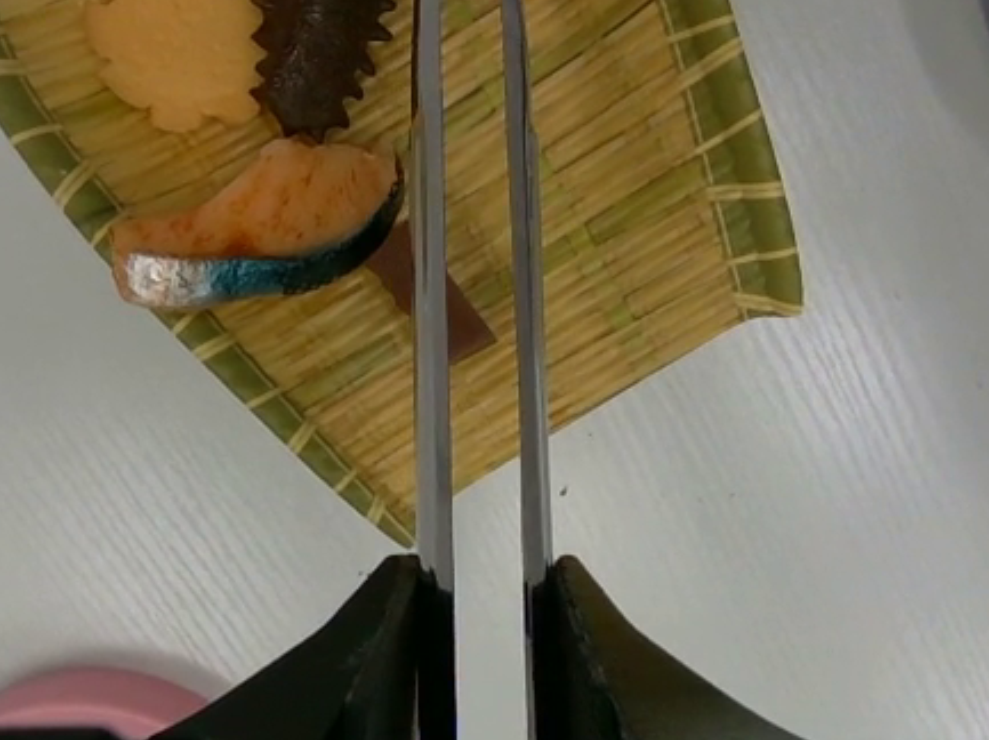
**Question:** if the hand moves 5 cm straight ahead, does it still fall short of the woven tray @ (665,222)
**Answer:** Yes.

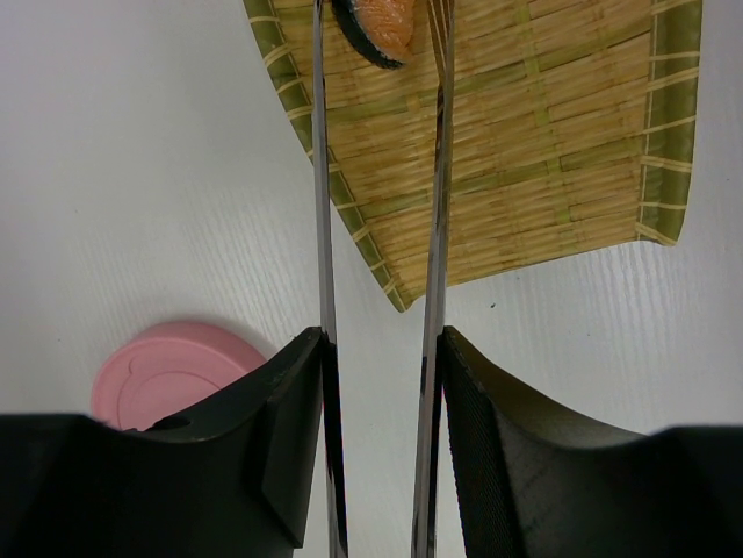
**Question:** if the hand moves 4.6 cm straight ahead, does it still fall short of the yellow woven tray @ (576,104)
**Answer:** Yes.

